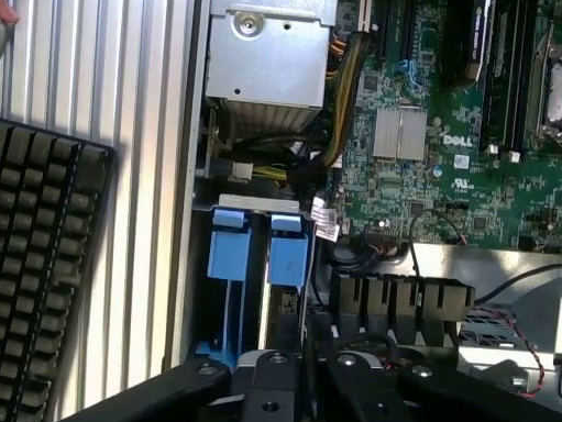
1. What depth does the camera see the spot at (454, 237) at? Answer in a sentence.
The spot at (454, 237) lies at roughly 38.9 centimetres from the camera.
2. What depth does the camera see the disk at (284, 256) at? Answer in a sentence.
The disk at (284, 256) lies at roughly 24.3 centimetres from the camera.
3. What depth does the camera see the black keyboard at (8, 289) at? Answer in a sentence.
The black keyboard at (8, 289) lies at roughly 35.7 centimetres from the camera.
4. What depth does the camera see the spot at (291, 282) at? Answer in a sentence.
The spot at (291, 282) lies at roughly 24.4 centimetres from the camera.
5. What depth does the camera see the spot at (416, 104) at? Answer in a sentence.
The spot at (416, 104) lies at roughly 37.8 centimetres from the camera.
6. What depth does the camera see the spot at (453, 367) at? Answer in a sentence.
The spot at (453, 367) lies at roughly 31.3 centimetres from the camera.
